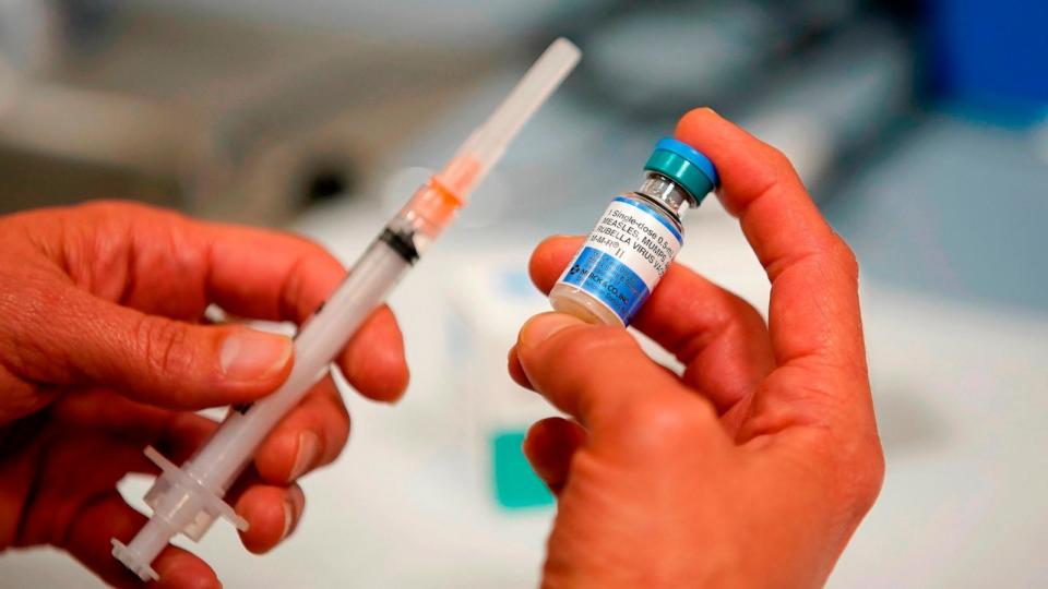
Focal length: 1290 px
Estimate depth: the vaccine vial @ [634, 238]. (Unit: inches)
approximately 8.8 inches
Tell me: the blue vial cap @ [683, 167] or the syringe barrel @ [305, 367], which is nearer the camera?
the blue vial cap
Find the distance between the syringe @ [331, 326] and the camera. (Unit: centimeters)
approximately 26.7 centimeters
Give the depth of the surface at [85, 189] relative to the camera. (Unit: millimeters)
approximately 400 millimeters
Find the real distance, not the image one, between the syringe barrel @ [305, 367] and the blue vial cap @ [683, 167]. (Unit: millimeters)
approximately 90 millimeters
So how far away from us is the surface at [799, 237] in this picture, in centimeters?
approximately 23.4 centimeters
